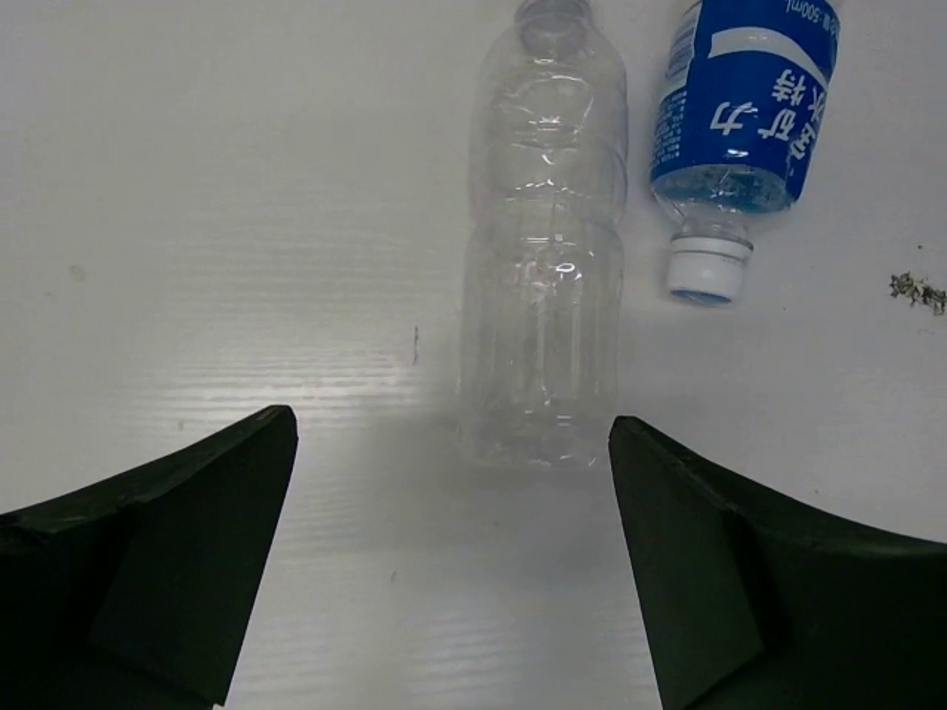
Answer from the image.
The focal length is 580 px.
Would the gripper have to move left or right to meet the blue-labelled bottle located at [740, 104]?
Answer:
right
How far forward is the blue-labelled bottle located at [740, 104], measured from the fingertips along where the gripper points? I need it in meters. Just the number.
Answer:
0.125
